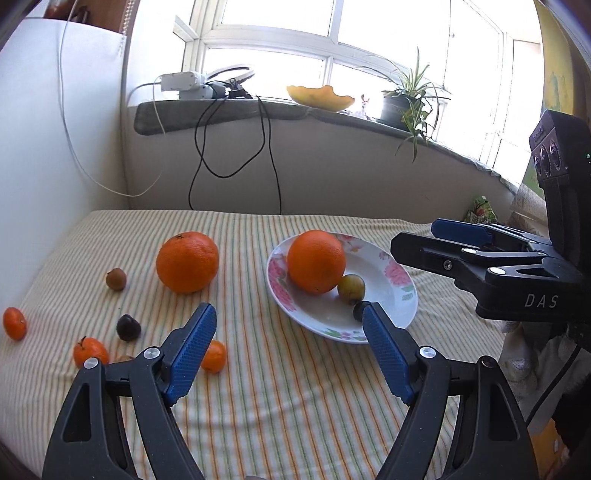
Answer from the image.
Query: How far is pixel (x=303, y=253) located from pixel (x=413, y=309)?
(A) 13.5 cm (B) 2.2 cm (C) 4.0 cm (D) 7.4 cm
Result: (A) 13.5 cm
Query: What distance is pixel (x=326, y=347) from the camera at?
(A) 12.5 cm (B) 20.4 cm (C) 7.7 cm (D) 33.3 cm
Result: (B) 20.4 cm
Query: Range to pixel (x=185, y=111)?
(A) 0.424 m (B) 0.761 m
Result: (A) 0.424 m
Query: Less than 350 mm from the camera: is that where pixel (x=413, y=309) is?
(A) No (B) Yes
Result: (B) Yes
